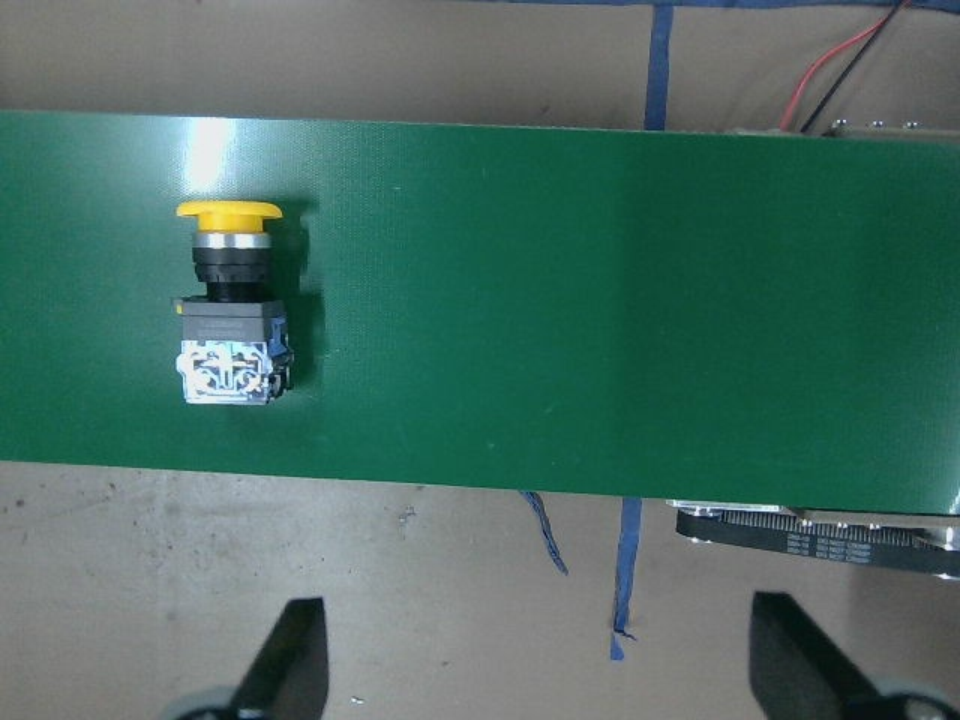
axial distance tip to the glossy green conveyor belt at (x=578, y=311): 14 centimeters
horizontal and vertical gripper correction for the glossy green conveyor belt: right by 3 centimeters, then up by 6 centimeters
